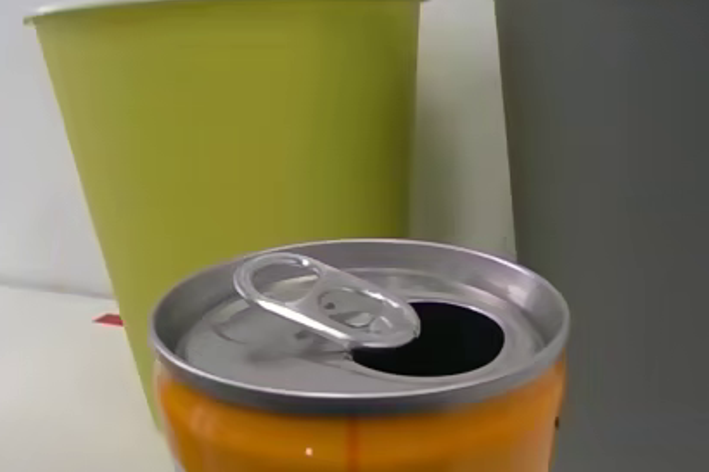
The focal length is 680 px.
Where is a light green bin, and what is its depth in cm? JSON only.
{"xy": [230, 139], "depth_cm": 29.4}
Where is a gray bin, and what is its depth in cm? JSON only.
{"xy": [645, 223], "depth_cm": 24.4}
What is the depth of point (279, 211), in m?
0.312
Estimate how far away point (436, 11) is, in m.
0.422
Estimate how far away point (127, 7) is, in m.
0.271
